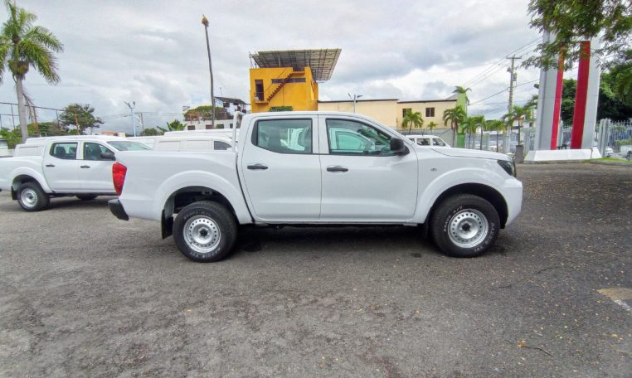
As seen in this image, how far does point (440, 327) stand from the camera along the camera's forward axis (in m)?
2.67

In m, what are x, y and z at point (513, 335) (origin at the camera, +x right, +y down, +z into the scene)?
(1.55, 1.14, 2.53)

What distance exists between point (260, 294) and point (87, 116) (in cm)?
7482

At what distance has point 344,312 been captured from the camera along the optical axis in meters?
2.92

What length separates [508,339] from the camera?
249cm

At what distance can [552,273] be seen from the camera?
3.58 metres

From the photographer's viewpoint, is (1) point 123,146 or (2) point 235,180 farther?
(1) point 123,146

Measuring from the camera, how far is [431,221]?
4.16 metres

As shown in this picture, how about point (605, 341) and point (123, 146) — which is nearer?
point (605, 341)

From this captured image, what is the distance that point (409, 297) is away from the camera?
10.4 ft

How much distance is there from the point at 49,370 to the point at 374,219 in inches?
131

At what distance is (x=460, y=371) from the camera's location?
217 cm

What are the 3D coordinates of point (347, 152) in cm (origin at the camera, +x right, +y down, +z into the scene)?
(39, -47, 408)

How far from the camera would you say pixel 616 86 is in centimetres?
813

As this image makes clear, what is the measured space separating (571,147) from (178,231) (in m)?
20.1

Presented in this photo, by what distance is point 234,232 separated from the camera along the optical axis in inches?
164

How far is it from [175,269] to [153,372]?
1939 millimetres

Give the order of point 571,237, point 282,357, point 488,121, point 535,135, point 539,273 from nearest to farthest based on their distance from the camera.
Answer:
point 282,357
point 539,273
point 571,237
point 535,135
point 488,121

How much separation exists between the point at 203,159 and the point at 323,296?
2.25m

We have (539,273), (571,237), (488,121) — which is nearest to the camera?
(539,273)

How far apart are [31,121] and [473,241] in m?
25.1

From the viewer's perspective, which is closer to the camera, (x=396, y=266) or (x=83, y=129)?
(x=396, y=266)

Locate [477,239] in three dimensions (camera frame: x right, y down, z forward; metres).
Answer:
(2.06, 0.65, 4.13)
